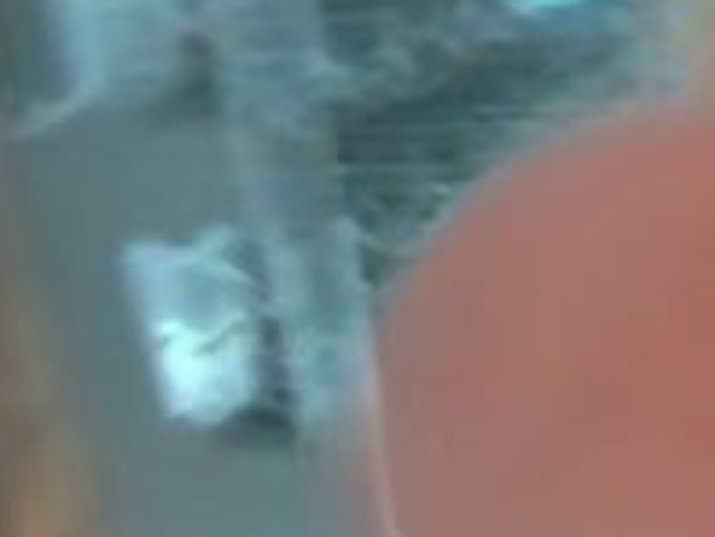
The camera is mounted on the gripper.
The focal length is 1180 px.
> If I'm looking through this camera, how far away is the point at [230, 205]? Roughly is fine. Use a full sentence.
Relative to the camera, the point at [230, 205] sits at a depth of 315 mm.
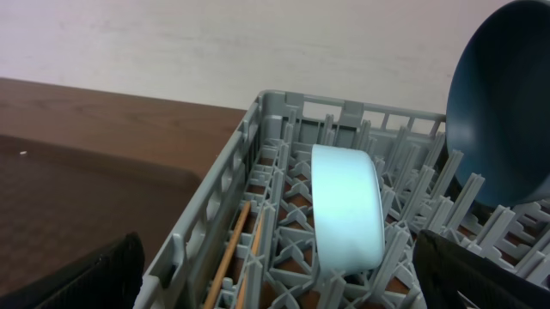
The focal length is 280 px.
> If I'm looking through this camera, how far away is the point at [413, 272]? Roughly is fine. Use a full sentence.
Relative to the camera, the point at [413, 272] sits at a depth of 275 mm.
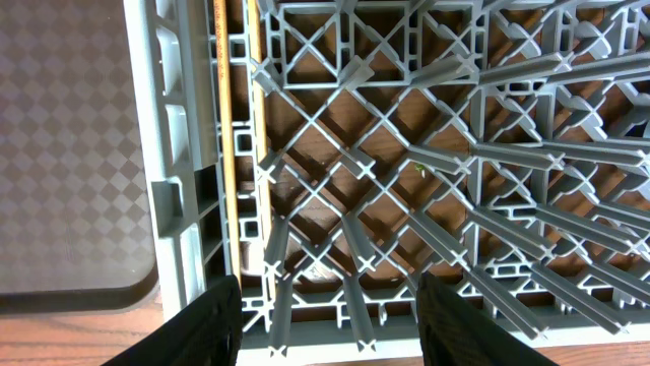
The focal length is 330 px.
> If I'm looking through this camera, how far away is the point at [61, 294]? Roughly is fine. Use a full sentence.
Relative to the camera, the point at [61, 294] sits at a depth of 272 mm.
